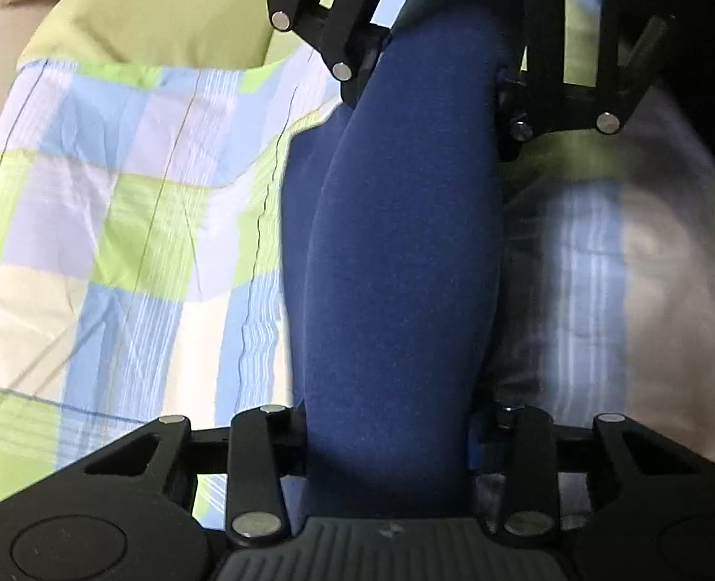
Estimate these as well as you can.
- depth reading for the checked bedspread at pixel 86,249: 52.2 centimeters
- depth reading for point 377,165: 12.0 centimeters
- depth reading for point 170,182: 58.9 centimeters
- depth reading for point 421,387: 10.9 centimeters
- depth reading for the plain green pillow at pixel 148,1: 65.2 centimeters
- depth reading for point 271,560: 5.4 centimeters
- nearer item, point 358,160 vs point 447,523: point 447,523
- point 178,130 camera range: 61.0 centimeters
